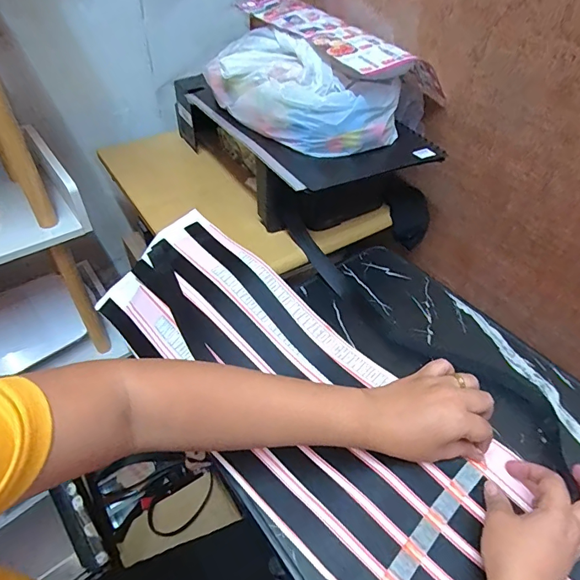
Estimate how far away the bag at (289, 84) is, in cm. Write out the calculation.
Edges: (210, 60), (396, 138)
Actual size: about 28.4 cm
Size in the image = sqrt((396 - 210)^2 + (138 - 60)^2) = 202 px
Focal length: about 430 px
Depth = focal length * actual size / size in the image = 430 * 28.4 / 202 = 60.5 cm
